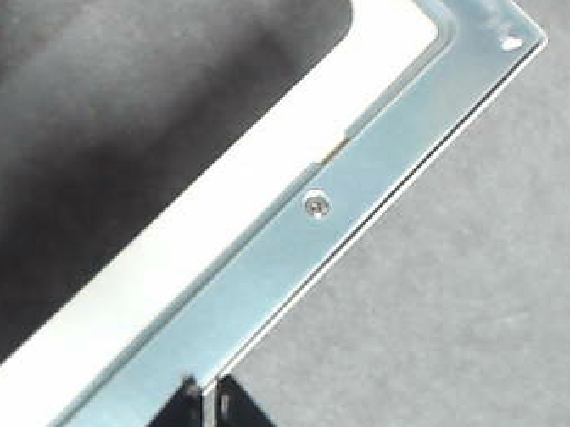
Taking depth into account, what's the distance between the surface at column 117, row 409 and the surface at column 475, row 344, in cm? ~14.1 centimetres
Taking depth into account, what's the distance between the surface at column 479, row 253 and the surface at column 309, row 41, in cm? ~9.8 centimetres
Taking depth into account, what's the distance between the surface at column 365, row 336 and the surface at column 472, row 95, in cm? ~9.0 centimetres
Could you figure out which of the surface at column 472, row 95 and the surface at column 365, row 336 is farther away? My answer is the surface at column 365, row 336.
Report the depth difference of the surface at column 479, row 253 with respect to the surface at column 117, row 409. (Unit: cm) The surface at column 479, row 253 is farther by 9.0 centimetres.
